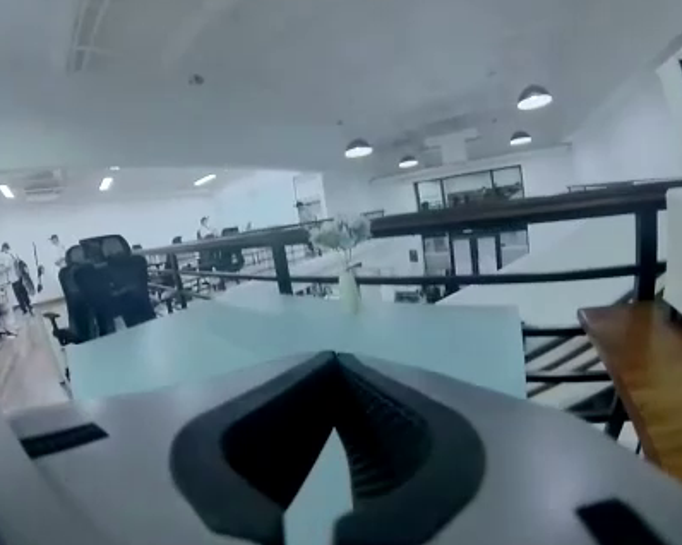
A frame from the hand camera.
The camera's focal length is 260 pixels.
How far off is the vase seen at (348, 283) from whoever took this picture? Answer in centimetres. 77.7
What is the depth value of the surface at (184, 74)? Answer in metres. 2.549
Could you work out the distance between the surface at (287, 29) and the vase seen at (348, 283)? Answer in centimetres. 328.4
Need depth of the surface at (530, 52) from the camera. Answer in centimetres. 241.9
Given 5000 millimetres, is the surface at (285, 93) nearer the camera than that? Yes
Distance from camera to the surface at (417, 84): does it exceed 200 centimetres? Yes
